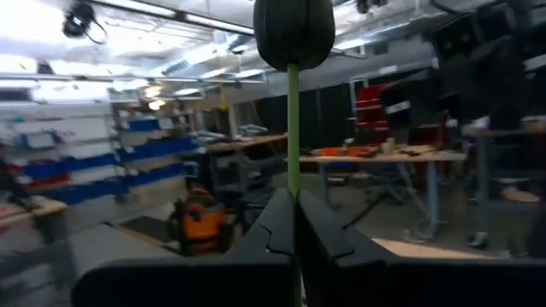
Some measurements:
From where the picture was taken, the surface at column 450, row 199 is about 3.404 meters away.
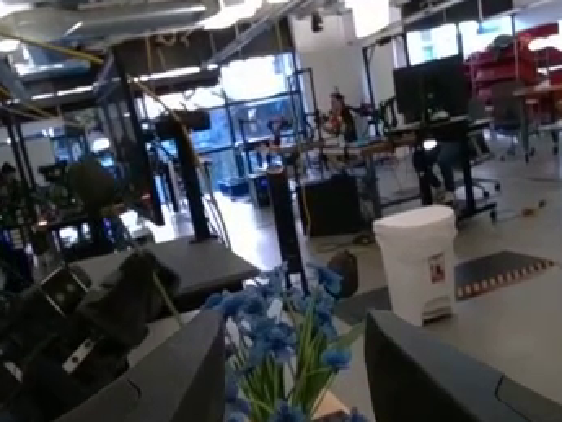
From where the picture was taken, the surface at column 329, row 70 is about 5.755 meters away.
